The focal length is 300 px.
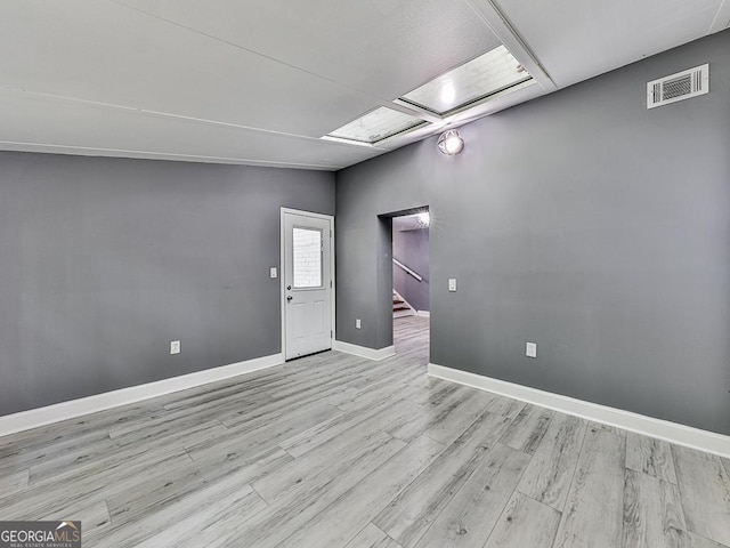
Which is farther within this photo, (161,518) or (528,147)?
(528,147)

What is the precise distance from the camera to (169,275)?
3234 millimetres

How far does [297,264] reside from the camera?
14.3 feet

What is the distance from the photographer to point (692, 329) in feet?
7.02

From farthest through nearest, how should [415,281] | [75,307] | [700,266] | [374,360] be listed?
[415,281] → [374,360] → [75,307] → [700,266]

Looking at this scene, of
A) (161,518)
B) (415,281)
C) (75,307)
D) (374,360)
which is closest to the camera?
(161,518)

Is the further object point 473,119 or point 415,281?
point 415,281

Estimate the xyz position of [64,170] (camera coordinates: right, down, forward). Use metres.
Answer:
(-2.65, -0.91, 2.68)

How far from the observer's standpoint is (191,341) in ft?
11.1

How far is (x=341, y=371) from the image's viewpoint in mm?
3775

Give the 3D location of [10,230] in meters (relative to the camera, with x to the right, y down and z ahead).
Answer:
(-2.88, -0.36, 2.48)

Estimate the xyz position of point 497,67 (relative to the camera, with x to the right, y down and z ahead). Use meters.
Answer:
(1.04, -1.61, 2.38)

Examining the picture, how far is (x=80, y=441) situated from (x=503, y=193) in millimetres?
4163

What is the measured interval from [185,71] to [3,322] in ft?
8.28

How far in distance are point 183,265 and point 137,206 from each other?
0.71 meters

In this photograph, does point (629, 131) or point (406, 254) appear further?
point (406, 254)

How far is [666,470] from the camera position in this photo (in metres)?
1.89

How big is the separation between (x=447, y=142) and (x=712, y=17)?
75.1 inches

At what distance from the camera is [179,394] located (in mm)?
3156

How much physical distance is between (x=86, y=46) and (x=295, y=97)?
1.18 meters

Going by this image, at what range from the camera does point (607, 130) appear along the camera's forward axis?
96.3 inches

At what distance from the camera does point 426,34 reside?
177 centimetres

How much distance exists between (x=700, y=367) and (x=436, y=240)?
91.7 inches
